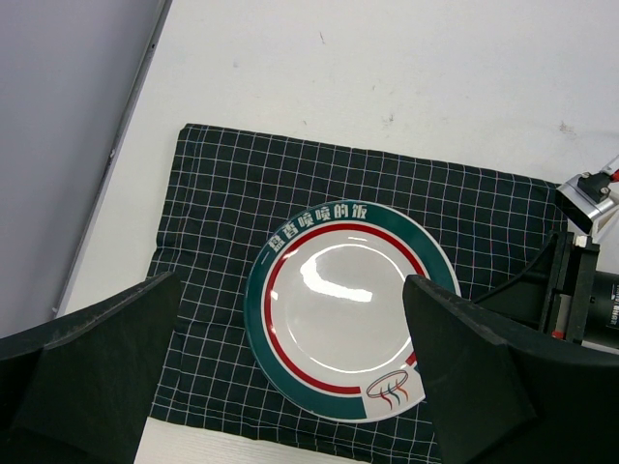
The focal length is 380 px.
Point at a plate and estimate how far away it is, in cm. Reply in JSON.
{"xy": [325, 319], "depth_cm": 35.4}
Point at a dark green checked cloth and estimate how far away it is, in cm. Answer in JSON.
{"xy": [239, 183], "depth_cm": 38.7}
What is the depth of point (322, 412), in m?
0.320
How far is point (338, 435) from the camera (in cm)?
32.9
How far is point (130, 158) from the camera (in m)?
0.406
